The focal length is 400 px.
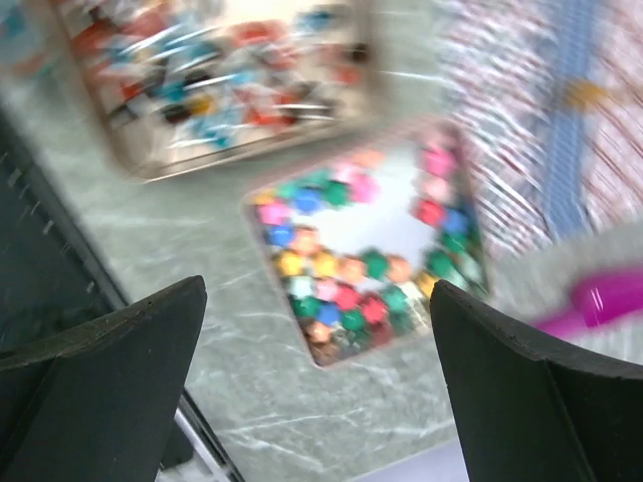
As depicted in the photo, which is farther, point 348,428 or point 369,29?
point 348,428

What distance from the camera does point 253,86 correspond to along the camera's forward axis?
280 millimetres

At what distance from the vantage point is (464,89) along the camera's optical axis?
12.51 inches

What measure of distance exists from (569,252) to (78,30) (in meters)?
0.46

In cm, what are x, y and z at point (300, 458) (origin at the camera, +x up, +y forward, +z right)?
(-25.2, 45.1, -3.3)

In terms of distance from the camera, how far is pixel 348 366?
41.0 cm

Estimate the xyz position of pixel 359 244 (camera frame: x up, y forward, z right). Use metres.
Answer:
(-0.005, 0.352, 0.026)

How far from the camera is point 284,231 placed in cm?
32.3

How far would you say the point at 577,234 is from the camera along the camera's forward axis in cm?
39.1

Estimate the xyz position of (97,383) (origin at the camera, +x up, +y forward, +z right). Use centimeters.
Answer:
(-3.0, 8.3, -4.9)

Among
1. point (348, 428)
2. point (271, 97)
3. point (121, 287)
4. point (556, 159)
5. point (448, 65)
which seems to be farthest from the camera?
point (348, 428)

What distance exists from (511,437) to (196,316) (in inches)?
4.13

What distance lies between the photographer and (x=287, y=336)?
1.252ft

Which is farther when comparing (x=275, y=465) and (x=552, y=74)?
(x=275, y=465)

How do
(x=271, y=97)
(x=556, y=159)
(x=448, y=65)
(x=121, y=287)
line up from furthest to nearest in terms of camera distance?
(x=556, y=159), (x=121, y=287), (x=448, y=65), (x=271, y=97)

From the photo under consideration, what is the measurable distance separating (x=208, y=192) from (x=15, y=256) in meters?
0.16

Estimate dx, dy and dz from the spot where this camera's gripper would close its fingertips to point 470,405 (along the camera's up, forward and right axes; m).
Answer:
(-0.026, -0.043, 0.044)

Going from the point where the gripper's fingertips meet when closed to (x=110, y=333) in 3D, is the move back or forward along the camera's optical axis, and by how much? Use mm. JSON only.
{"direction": "back", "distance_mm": 59}

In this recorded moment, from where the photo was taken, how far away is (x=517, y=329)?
0.09 metres

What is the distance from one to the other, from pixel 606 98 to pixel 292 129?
27.6 centimetres

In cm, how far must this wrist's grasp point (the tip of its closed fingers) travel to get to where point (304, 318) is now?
21.8

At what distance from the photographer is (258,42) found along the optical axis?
273mm

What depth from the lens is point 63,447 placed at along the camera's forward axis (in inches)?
2.88

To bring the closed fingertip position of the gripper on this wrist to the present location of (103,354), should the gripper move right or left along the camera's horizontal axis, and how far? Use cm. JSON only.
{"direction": "left", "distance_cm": 4.4}

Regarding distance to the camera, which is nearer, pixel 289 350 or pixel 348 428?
pixel 289 350

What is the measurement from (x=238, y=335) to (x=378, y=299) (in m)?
0.14

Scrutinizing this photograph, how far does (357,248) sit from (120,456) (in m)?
0.28
